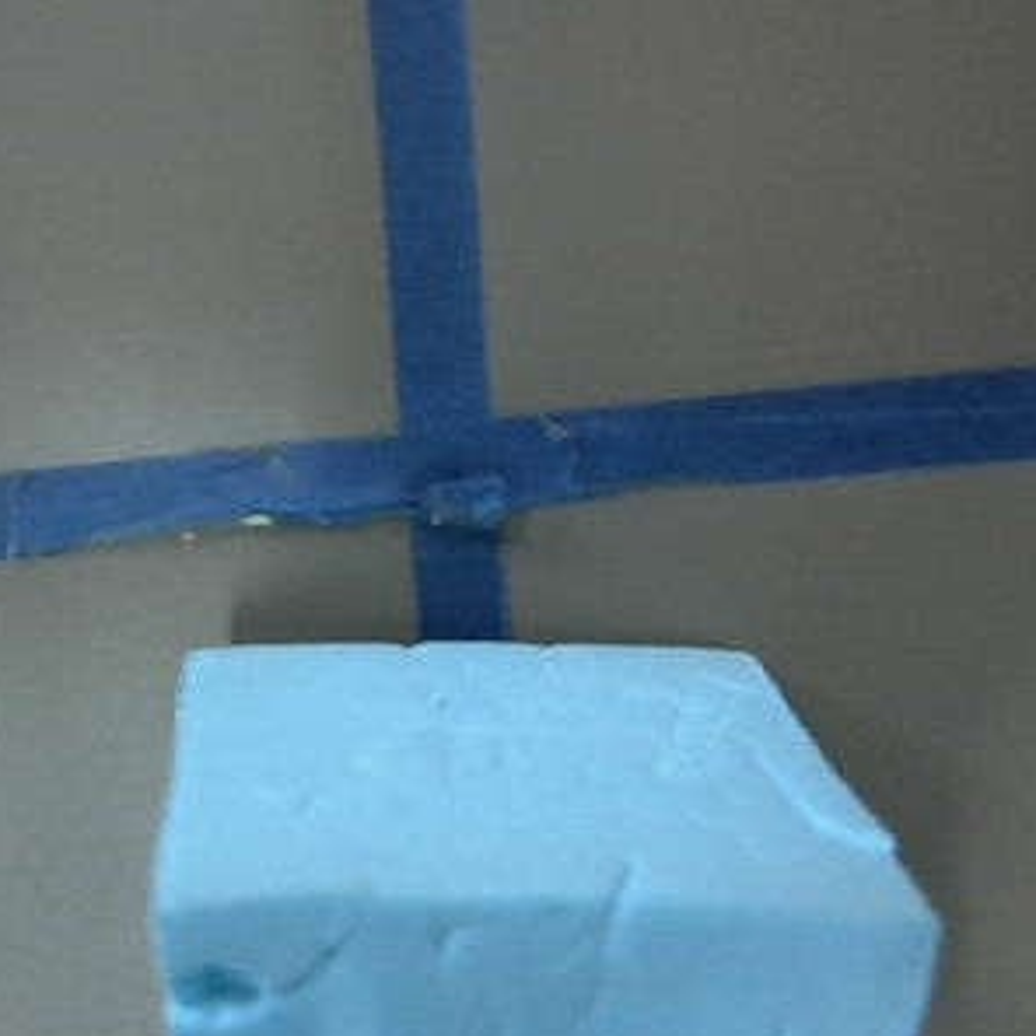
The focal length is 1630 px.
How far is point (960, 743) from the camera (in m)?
0.18
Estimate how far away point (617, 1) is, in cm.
16.8
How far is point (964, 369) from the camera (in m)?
0.17
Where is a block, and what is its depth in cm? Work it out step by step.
Pixel: (547, 953)
Opposite edges: (169, 1018), (918, 1018)
Apparent span = 918 − 169 = 749 px
Actual span ≈ 6.0 cm
Depth = focal length × actual span / apparent span = 1630 × 6.0 / 749 = 13.1 cm
